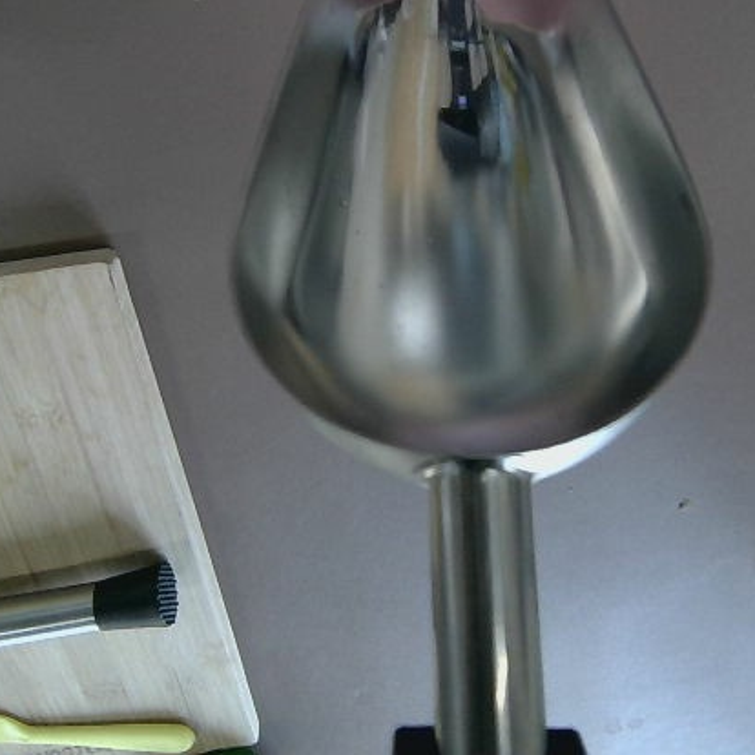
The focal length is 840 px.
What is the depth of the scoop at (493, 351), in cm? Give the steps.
Real size ≈ 7.9 cm
Edge pixels: (233, 269), (642, 399)
Apparent size = √((642 − 233)² + (399 − 269)²) = 429 px
Distance = focal length × real size ÷ apparent size = 840 × 7.9 ÷ 429 = 15.5 cm
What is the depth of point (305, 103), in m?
0.168
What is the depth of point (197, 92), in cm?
34.9
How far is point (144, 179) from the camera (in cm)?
36.3
